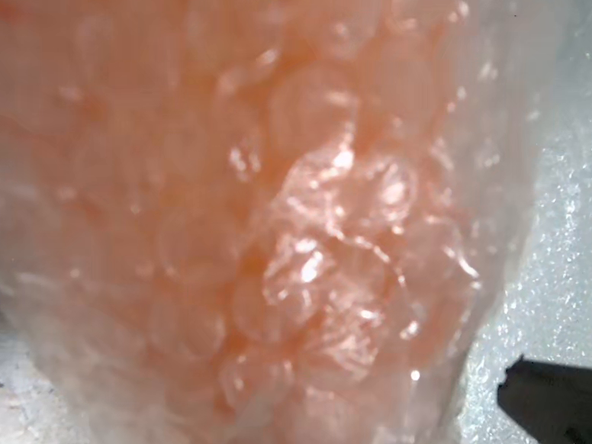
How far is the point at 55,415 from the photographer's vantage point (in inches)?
5.11

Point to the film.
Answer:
(207,149)

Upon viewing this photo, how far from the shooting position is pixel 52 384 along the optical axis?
0.13 m

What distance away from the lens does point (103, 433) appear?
136 mm

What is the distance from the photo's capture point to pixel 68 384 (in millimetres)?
130
